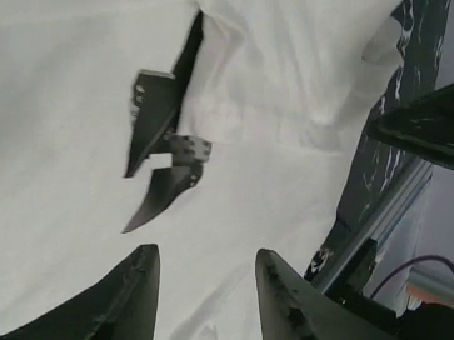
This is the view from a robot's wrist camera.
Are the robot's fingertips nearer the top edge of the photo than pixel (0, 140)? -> No.
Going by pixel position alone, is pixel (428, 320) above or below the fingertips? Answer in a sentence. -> Pixel (428, 320) appears below the fingertips in the frame.
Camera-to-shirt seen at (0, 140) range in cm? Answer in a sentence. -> Looking through the camera, the shirt seen at (0, 140) is about 17.1 centimeters away.
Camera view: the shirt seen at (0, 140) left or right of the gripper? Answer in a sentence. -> The shirt seen at (0, 140) is positioned to the gripper's left.
